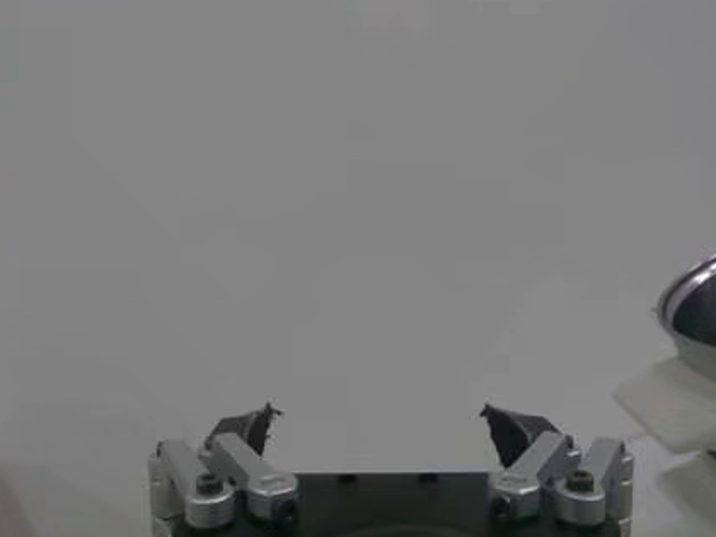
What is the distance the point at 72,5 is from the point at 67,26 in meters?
0.020

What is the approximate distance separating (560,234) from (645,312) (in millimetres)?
130

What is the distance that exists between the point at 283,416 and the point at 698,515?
42.4 centimetres

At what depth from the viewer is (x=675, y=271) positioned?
0.607 meters

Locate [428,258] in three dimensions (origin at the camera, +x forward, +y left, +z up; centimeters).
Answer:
(60.1, -7.5, 1.0)

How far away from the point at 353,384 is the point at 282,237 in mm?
179

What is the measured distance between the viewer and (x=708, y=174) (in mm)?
594

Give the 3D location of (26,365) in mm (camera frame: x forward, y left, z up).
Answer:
(604, 366, -107)

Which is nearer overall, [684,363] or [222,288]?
[684,363]

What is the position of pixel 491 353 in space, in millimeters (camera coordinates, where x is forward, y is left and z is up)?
(616, -147, -94)

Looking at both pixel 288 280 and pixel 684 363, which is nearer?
pixel 684 363

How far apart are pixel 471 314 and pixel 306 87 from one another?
0.965 feet

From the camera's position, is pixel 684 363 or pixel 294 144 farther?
pixel 294 144

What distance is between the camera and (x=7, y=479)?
622mm

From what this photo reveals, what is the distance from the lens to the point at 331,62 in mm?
573

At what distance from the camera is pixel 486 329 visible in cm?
61.3

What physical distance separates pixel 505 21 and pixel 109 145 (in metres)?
0.421

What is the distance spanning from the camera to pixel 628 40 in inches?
22.61

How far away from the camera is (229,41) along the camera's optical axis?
0.568 metres

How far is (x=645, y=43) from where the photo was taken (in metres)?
0.575

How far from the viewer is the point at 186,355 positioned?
61.0cm
